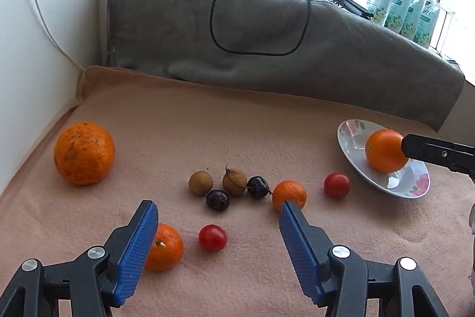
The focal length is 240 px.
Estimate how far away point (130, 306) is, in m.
0.15
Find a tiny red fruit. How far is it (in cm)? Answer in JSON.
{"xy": [213, 238], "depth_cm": 19.5}
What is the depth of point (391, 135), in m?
0.28
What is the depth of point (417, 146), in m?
0.14
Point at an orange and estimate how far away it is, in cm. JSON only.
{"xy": [384, 154], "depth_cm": 28.5}
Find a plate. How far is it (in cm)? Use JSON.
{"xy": [408, 183], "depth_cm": 28.3}
